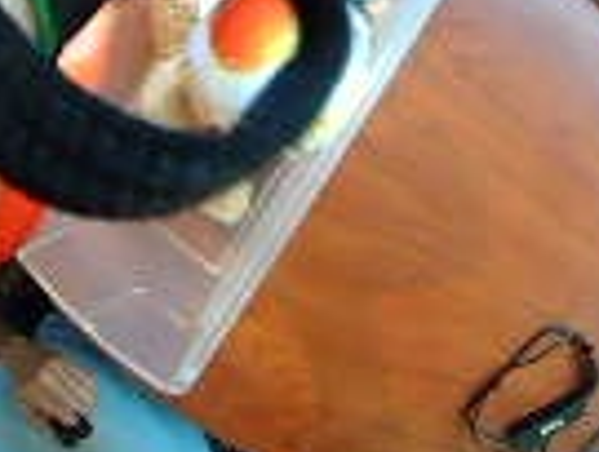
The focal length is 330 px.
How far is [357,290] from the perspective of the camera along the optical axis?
0.955 ft

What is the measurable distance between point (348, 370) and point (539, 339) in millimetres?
185

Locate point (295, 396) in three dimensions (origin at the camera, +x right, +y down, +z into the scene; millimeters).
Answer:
(-11, 163, 321)

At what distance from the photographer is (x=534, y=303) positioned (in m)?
0.278

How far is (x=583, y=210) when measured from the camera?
254mm

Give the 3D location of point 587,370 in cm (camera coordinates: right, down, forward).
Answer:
(29.2, 19.4, 28.9)

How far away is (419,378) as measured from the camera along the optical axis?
305 millimetres

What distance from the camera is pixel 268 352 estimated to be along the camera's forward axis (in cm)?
31.3

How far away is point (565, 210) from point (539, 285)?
7.7 centimetres

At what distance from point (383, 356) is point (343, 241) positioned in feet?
0.376

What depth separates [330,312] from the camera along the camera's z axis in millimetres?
298

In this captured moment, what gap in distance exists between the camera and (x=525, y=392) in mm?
302

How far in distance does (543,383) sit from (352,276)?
245 millimetres

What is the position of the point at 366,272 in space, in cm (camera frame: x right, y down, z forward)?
(5.4, 4.0, 28.7)

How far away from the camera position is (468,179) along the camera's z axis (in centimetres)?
26.1

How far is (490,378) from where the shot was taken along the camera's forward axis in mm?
300
